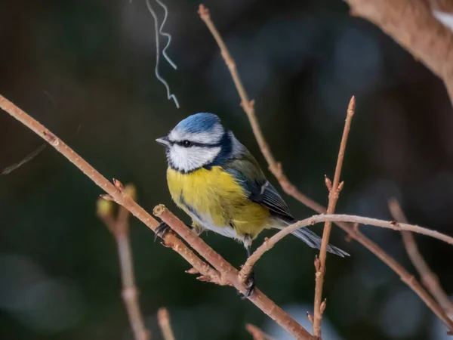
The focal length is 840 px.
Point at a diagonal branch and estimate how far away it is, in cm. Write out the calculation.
Location: (327, 225)
Endpoints: (313, 334), (352, 98)
Apparent span = sqrt((352 - 313)^2 + (334 - 98)^2) = 239 px
Physical span ≈ 9.9 cm
Distance = focal length * physical span / apparent span = 840 * 9.9 / 239 = 34.8 cm
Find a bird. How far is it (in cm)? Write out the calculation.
Location: (225, 187)
Endpoints: (171, 132), (344, 256)
Apparent span = sqrt((344 - 171)^2 + (256 - 132)^2) = 213 px
Physical span ≈ 11.5 cm
Distance = focal length * physical span / apparent span = 840 * 11.5 / 213 = 45.4 cm
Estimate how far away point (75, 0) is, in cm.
59.7
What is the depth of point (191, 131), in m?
0.425
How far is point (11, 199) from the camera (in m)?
0.599
